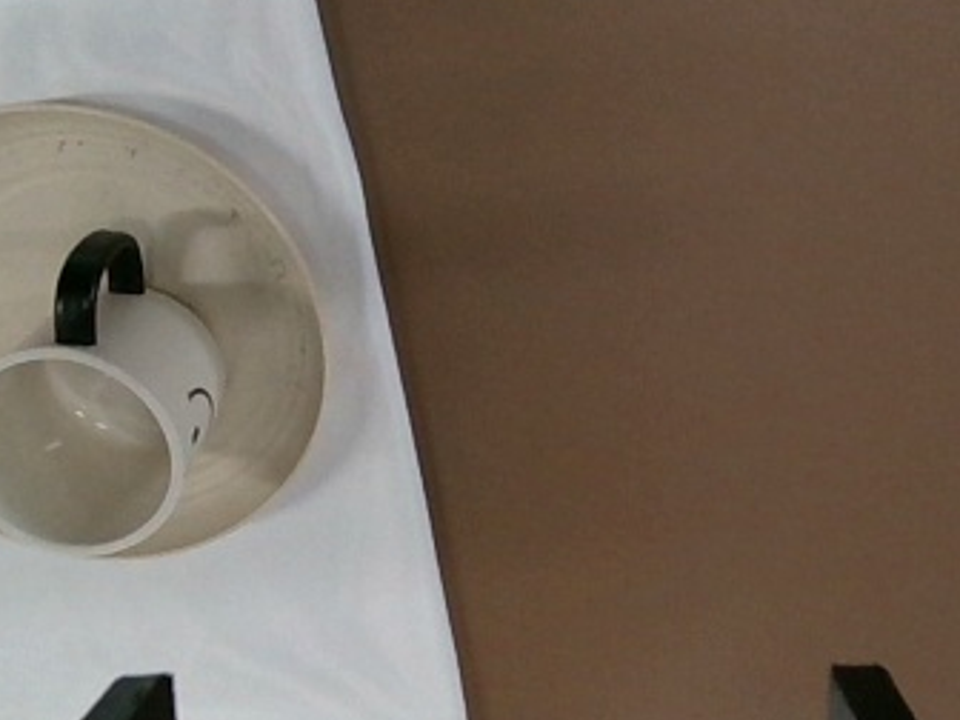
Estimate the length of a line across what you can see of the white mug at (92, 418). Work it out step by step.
Real span ≈ 12.0 cm
Opposite edges: (2, 530), (184, 306)
Apparent span = sqrt((184 - 2)^2 + (530 - 306)^2) = 289 px
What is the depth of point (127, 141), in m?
0.493
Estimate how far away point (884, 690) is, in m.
0.138
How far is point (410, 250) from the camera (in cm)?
51.4
